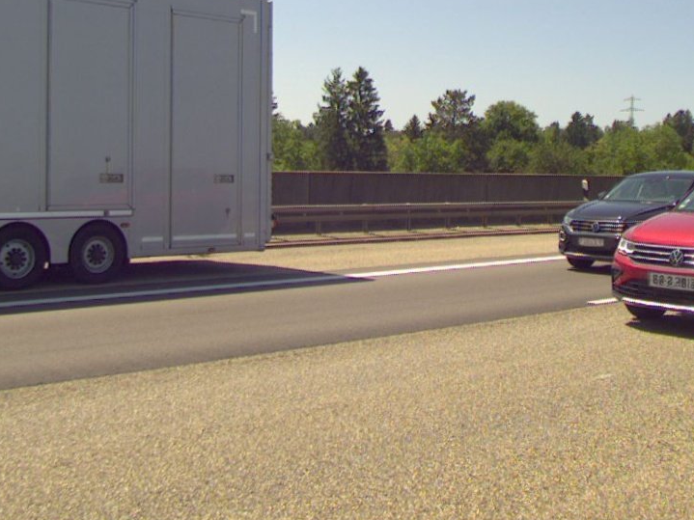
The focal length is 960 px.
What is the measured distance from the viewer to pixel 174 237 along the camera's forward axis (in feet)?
43.4

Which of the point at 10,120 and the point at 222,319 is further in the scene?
the point at 10,120

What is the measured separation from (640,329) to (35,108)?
7.54 meters

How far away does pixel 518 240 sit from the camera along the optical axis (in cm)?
2073

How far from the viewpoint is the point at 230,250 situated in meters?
13.9

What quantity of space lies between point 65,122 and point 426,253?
7497 mm

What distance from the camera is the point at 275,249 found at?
17.9 m

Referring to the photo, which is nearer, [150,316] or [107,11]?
[150,316]

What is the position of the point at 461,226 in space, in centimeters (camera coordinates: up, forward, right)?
(80, 2323, 276)

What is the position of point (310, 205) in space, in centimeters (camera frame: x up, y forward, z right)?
(117, 2093, -83)

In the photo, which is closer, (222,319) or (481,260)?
(222,319)

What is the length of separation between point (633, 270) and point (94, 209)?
6.79m

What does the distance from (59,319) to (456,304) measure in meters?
4.31

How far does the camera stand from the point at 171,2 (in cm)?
1294

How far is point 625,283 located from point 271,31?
6.86m

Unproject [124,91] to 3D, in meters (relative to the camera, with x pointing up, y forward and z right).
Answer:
(2.16, 12.55, -2.98)

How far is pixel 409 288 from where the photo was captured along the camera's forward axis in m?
12.1

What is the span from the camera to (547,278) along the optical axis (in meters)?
13.5

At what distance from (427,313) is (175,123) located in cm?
496

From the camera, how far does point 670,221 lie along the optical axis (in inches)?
377

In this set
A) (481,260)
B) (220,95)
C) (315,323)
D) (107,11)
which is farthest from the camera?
(481,260)

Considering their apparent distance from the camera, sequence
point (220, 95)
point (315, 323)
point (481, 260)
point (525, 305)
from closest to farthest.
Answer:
point (315, 323) → point (525, 305) → point (220, 95) → point (481, 260)

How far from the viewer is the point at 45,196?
470 inches
